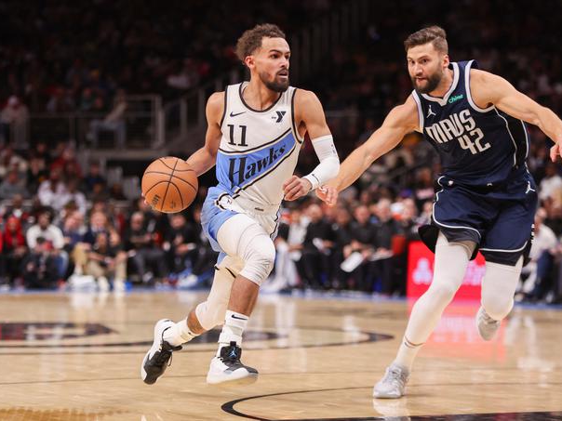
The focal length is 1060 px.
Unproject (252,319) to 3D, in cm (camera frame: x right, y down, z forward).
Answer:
(-32, 122, 1190)

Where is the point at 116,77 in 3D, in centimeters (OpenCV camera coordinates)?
(-384, -311, 2481)

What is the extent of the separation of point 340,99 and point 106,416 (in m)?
17.8

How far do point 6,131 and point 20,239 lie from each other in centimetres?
502

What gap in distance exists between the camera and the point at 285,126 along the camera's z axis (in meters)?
6.28

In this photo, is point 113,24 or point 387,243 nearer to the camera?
point 387,243

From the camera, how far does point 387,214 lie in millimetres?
17219

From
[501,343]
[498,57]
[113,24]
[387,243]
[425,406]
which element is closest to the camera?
[425,406]

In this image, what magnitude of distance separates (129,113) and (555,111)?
365 inches

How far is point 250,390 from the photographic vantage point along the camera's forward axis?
6336mm

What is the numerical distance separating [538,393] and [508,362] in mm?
1699

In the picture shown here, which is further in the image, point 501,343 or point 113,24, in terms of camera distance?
point 113,24

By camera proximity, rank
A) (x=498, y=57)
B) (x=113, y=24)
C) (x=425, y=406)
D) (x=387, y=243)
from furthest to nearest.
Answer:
(x=113, y=24), (x=498, y=57), (x=387, y=243), (x=425, y=406)

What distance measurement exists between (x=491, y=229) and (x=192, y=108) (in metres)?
17.6

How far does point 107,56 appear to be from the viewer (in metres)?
25.2

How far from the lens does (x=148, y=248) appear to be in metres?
19.5

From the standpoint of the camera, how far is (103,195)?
21.4 metres

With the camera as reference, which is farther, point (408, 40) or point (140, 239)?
point (140, 239)

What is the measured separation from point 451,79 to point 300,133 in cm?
95

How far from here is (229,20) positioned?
25.6 m

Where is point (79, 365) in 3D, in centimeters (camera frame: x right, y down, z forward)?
(-141, 109, 744)

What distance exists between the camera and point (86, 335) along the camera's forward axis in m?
9.76

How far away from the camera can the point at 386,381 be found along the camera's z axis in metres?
6.11
